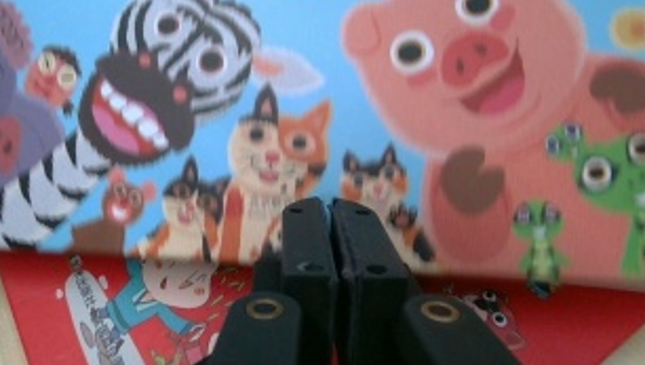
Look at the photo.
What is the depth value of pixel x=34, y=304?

~4.8 in.

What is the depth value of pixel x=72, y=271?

~5.1 in.

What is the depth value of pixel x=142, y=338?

~4.6 in.

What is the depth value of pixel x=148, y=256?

~4.0 in.

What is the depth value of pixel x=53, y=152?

~4.2 in.

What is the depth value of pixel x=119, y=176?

~4.1 in.

